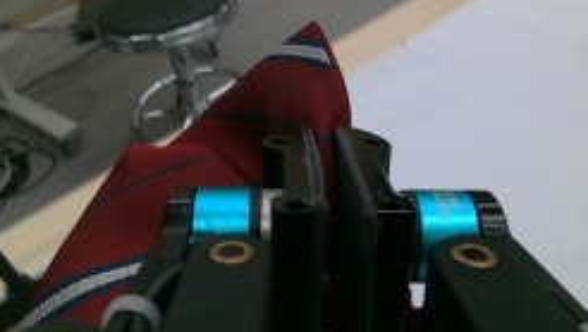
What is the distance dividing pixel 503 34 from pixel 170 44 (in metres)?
0.763

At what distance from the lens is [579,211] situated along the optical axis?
0.276 metres

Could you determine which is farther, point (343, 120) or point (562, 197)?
point (562, 197)

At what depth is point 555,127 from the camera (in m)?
0.325

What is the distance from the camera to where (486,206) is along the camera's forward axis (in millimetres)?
84

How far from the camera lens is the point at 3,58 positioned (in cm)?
202.7

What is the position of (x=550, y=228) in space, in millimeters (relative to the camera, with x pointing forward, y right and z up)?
(271, 131, -32)

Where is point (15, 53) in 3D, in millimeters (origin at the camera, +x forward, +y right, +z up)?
(2052, -1138, 459)

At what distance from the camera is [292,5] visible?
202.0cm

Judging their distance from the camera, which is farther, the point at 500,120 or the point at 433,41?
the point at 433,41

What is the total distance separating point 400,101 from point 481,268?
308 mm

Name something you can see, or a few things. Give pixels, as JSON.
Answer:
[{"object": "red striped tie", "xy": [245, 132]}]

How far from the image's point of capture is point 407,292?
8.4 centimetres

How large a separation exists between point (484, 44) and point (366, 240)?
36.5 cm

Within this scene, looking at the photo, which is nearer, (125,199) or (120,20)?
(125,199)

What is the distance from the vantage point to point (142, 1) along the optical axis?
1.146m

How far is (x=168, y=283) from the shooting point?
0.072m

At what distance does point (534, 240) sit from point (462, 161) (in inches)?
2.58
